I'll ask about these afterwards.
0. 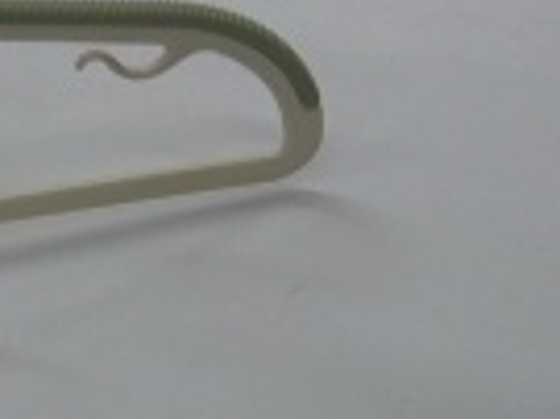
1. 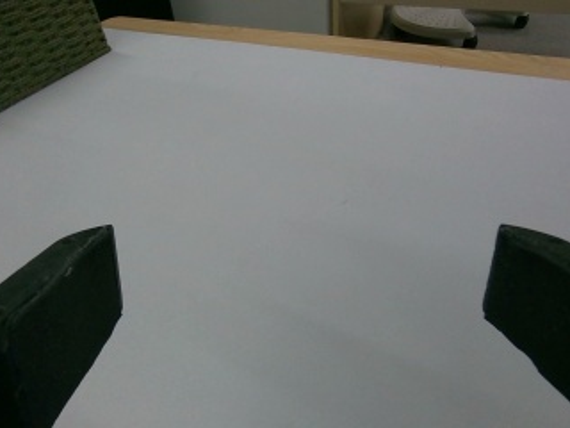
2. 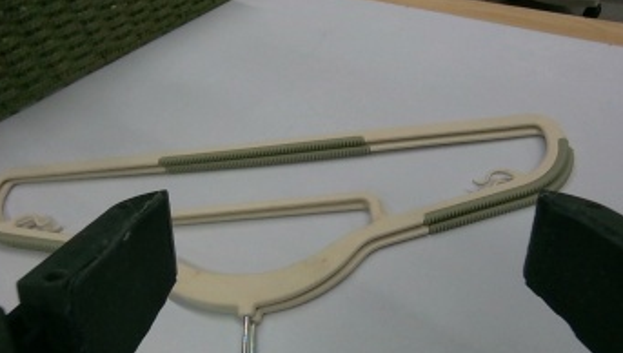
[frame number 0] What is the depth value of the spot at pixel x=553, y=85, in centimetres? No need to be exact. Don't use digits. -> Thirty-four centimetres.
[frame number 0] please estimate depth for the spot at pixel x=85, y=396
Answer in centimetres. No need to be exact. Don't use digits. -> Twenty-four centimetres.
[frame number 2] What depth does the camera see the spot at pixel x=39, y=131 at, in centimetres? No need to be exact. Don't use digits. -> Thirty-five centimetres.
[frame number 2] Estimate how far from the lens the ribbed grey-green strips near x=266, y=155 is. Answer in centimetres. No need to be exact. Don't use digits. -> Twenty-nine centimetres.
